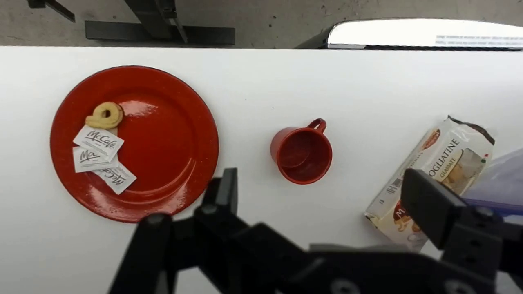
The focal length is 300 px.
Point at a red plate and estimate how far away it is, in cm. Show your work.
Position in the image: (168, 134)
Opposite edges: (52, 161), (215, 125)
Size in pixels = √((215 − 52)² + (161 − 125)²) = 167 px
True size ≈ 26.2 cm
Distance = focal length × true size / size in pixels = 300 × 26.2 / 167 = 47.1 cm
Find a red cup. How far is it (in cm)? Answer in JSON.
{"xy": [305, 157], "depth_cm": 54.9}
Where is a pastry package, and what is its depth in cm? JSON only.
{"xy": [445, 156], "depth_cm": 51.4}
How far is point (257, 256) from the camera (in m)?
0.085
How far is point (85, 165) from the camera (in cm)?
48.2
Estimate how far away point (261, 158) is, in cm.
54.6
